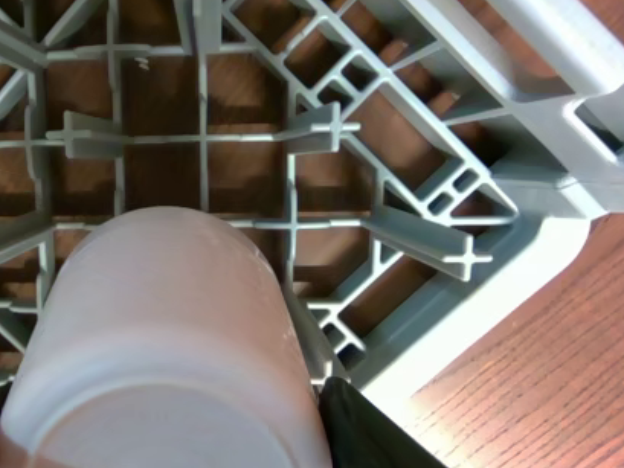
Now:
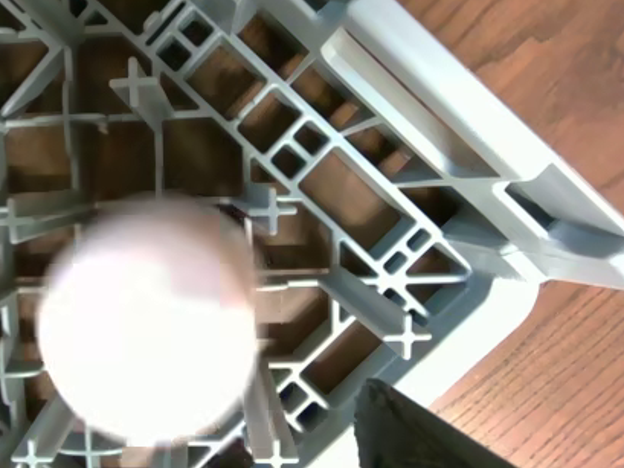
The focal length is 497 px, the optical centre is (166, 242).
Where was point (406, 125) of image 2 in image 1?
[468, 48]
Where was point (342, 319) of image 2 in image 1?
[384, 259]
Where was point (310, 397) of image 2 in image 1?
[347, 338]
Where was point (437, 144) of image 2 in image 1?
[500, 68]
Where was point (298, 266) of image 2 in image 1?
[337, 208]
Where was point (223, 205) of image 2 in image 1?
[266, 141]
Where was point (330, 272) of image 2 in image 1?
[372, 213]
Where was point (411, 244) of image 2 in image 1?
[457, 185]
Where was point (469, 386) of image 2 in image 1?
[506, 333]
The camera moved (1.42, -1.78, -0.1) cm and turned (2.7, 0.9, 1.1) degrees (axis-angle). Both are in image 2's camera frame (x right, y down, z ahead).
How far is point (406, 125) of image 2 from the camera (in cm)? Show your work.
Same point in image 1: (468, 48)
Lens distortion: small
With the camera's turn undone = (468, 48) rotated by (-2.7, -0.9, -1.1) degrees = (449, 71)
Disparity in y = 71 - 125 = -54 px
Pixels from centre = 71 - 242 = -171 px
Depth = (focal length * move down - pixels from centre * move ahead) / disparity = (497 * (-1.78) - (-171) * (-0.1)) / (-54) = (-884.66 - 17.1) / (-54) = -901.76 / (-54) = 16.7 cm
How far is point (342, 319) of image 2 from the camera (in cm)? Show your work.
Same point in image 1: (384, 259)
Lens distortion: small
With the camera's turn undone = (384, 259) rotated by (-2.7, -0.9, -1.1) degrees = (376, 278)
Disparity in y = 278 - 319 = -41 px
Pixels from centre = 278 - 242 = 36 px
Depth = (focal length * move down - pixels from centre * move ahead) / disparity = (497 * (-1.78) - 36 * (-0.1)) / (-41) = (-884.66 - (-3.6)) / (-41) = -881.06 / (-41) = 21.5 cm
